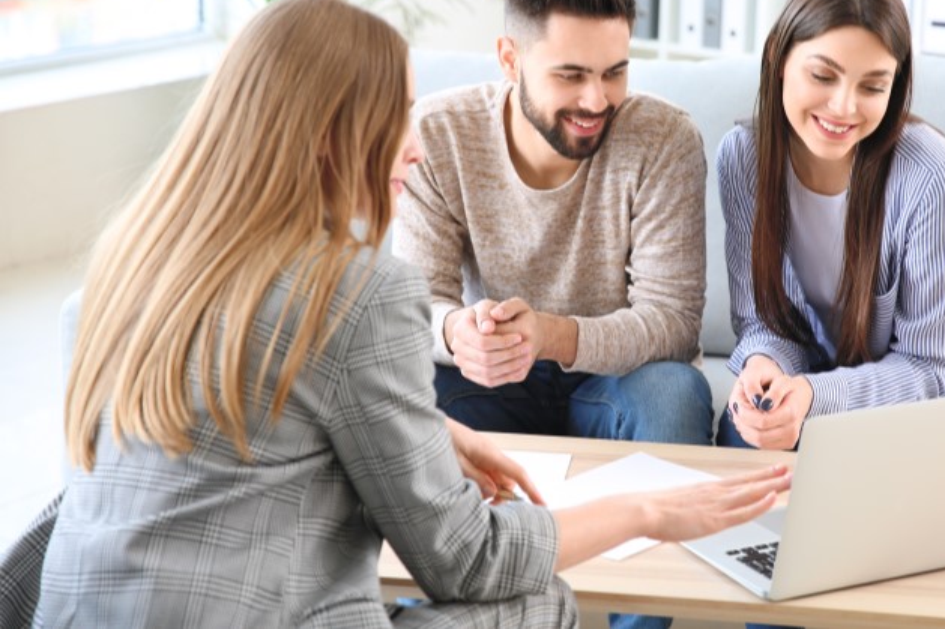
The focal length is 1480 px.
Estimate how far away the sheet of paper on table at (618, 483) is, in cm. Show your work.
Edges: (689, 467), (603, 557)
True span ≈ 14.4 cm
Span in the image = √((689 − 603)² + (557 − 467)²) = 124 px
Depth = focal length × true span ÷ span in the image = 1480 × 14.4 ÷ 124 = 171.9 cm
